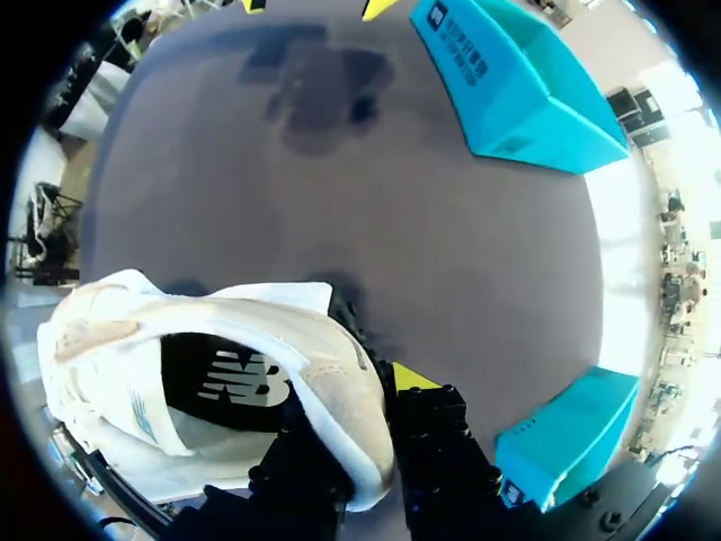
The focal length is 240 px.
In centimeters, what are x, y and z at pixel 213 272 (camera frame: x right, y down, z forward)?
(-16.8, -0.5, 20.3)

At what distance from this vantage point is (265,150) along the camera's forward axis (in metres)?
0.213

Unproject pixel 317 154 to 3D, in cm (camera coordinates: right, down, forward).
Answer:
(-6.3, -13.0, 22.4)

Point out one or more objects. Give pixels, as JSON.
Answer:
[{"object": "shoe", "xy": [203, 360]}]

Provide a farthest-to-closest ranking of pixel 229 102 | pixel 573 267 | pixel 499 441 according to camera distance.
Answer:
pixel 573 267 → pixel 499 441 → pixel 229 102

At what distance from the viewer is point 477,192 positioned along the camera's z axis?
0.261m

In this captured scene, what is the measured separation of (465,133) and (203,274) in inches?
14.01

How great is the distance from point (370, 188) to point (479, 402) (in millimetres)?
298

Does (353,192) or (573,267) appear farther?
(573,267)

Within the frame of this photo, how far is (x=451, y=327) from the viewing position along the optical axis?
9.96 inches

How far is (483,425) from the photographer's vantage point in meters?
0.266

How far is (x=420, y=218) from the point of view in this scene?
0.806 feet

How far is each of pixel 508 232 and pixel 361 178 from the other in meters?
0.196

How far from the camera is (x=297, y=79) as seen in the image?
0.217 m

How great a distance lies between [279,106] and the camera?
0.214 meters

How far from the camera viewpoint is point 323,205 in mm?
226

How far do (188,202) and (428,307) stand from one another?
0.970 ft

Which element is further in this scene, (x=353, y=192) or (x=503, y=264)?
(x=503, y=264)
